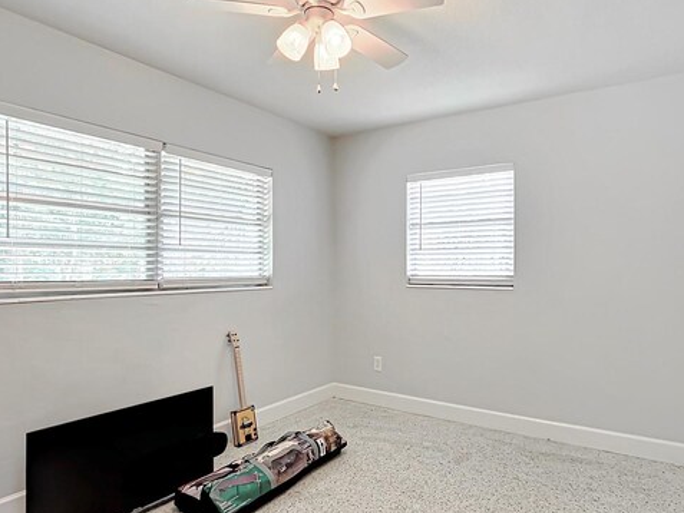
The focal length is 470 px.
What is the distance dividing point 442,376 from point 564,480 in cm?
133

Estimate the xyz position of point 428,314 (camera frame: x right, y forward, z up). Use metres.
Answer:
(0.75, 3.96, -0.50)

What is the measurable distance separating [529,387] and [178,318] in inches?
102

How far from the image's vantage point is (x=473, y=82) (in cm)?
312

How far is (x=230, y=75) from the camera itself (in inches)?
124

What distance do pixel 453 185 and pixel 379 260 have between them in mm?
953

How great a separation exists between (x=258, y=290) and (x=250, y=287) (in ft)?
0.25

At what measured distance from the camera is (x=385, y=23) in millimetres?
2386

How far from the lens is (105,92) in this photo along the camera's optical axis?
9.33 feet

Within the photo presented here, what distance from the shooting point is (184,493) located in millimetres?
2447

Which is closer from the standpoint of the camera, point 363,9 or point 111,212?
point 363,9

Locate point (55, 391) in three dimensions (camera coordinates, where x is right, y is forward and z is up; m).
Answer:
(-1.51, 2.58, -0.72)

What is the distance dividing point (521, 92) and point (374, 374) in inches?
105

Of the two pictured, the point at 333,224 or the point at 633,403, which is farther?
the point at 333,224

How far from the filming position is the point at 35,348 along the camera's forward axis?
251 centimetres

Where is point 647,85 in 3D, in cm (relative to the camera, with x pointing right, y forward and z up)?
(202, 296, 113)

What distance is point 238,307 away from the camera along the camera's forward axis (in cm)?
364

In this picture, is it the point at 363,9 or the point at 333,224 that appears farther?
the point at 333,224

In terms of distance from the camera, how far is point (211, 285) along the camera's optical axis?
11.5ft

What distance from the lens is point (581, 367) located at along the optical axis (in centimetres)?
320

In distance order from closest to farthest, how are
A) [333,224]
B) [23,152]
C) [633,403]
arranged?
[23,152]
[633,403]
[333,224]

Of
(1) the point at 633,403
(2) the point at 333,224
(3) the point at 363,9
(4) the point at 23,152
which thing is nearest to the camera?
(3) the point at 363,9

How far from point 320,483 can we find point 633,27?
119 inches
